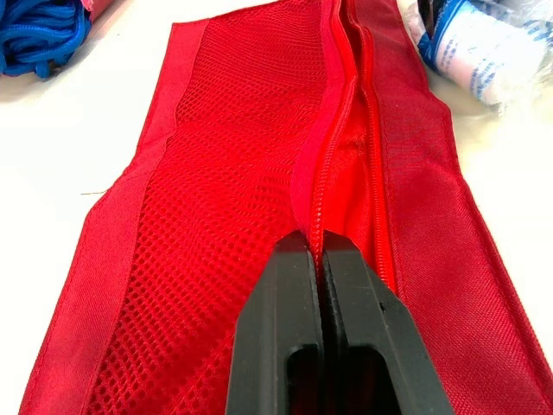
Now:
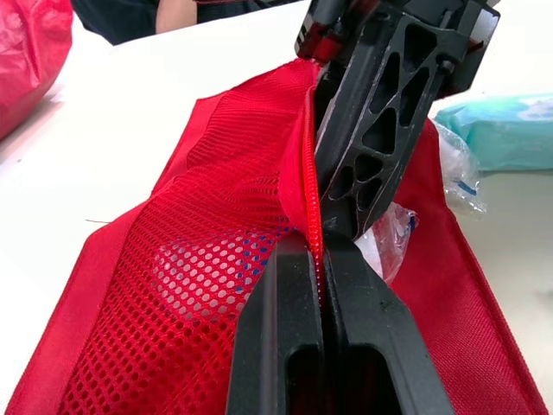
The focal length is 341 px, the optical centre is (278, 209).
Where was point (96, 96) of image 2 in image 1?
out of view
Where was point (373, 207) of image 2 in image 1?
moved
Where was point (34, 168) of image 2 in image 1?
[133, 41]
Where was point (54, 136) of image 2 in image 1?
[146, 14]
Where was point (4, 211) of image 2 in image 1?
[115, 75]
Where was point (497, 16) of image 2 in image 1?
out of view
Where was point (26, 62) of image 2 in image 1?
out of view
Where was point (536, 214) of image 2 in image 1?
out of view
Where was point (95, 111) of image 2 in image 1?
out of view
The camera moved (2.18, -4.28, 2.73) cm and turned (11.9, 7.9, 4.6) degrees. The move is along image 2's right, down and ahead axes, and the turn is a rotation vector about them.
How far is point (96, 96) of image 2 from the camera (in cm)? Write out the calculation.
In image 1: out of view, so can't triangulate
Estimated depth ≈ 38.9 cm
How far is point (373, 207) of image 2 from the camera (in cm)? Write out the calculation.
In image 1: it moved, so can't triangulate
Estimated depth ≈ 10.4 cm
